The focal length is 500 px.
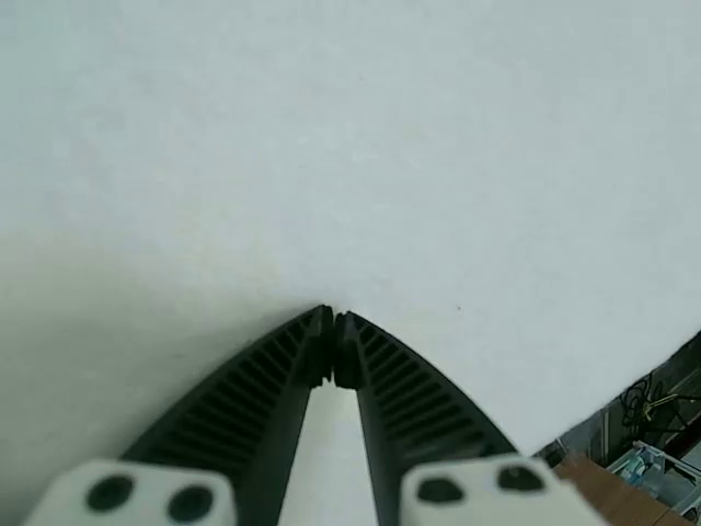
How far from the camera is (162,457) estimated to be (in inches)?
3.24

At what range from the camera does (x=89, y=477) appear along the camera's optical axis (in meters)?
0.075

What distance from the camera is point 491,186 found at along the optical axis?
149 millimetres

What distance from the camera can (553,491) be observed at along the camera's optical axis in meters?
0.075

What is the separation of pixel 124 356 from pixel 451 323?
0.094 m

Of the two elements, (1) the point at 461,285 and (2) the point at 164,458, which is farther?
(1) the point at 461,285

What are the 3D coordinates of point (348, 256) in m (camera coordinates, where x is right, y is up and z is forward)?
(0.001, 0.000, 0.133)

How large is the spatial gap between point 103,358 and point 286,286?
4.4 centimetres

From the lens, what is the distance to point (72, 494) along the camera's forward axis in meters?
0.073

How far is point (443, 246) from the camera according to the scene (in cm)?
14.7

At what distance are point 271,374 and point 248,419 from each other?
1.3 centimetres

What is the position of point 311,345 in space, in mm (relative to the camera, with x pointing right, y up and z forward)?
(-7, -21, 113)

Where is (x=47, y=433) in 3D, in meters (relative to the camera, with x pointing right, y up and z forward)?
(-0.062, -0.037, 0.104)

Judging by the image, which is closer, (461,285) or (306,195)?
(306,195)

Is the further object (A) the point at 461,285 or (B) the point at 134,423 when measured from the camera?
(A) the point at 461,285

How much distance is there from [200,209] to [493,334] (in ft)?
0.339

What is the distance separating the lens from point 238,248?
0.116 meters

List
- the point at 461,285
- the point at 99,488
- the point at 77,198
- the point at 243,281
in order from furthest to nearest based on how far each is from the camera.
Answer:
the point at 461,285 → the point at 243,281 → the point at 77,198 → the point at 99,488

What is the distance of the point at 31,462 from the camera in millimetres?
104

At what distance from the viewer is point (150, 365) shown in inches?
4.41

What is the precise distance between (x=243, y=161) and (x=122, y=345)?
48mm

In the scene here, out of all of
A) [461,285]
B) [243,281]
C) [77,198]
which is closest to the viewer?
[77,198]

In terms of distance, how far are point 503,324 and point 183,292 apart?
10.4cm
